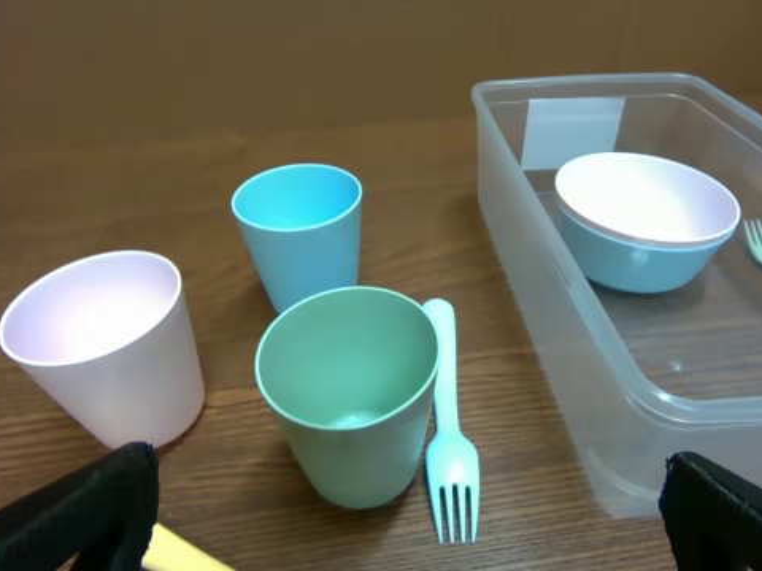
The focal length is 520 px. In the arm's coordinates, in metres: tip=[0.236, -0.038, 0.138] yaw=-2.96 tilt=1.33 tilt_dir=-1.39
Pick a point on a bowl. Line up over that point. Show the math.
Bowl: at (646, 214)
Going straight down, the gripper lands: below the image
Offset right in the image ≈ 0.171 m
Offset up in the image ≈ 0.276 m
Image right, in the arm's axes = (cos(yaw), sin(yaw)) = (cos(-2.96), sin(-2.96)) = (-0.984, -0.181)
Image up, in the arm's axes = (-sin(yaw), cos(yaw)) = (0.181, -0.984)
Move = offset right · image right + offset up · image up = 0.171 · (-0.984, -0.181) + 0.276 · (0.181, -0.984) = (-0.118, -0.303) m
Target = tip + move = (0.236, -0.038) + (-0.118, -0.303) = (0.118, -0.341) m
Length of the move = √((-0.118)² + (-0.303)²) = 0.325 m
Lined up before the move (within 0.02 m)? 0.325 ≥ 0.02, so no
